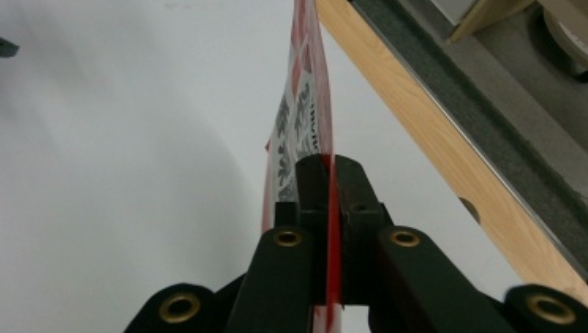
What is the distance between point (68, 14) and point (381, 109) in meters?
0.405

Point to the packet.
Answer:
(309, 120)

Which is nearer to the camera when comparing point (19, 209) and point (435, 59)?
point (19, 209)

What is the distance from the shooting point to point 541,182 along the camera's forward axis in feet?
4.003

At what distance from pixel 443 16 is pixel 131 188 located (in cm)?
147.4

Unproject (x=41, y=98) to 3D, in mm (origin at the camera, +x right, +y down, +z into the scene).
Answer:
(-267, -72, 361)

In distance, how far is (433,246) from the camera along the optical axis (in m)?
0.068

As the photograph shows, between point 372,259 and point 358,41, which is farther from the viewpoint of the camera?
point 358,41

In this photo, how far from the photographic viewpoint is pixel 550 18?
4.850 feet

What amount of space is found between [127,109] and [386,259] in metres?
0.378

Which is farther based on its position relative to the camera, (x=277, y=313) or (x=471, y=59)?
(x=471, y=59)

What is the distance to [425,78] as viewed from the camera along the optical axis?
4.367ft

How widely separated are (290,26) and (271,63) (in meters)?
0.076

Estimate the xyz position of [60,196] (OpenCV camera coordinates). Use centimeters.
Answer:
(-22.1, 2.8, 32.5)

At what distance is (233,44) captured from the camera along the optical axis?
1.449 feet

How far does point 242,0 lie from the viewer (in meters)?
0.478

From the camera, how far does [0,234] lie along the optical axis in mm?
303

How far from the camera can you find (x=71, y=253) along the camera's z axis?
1.009ft
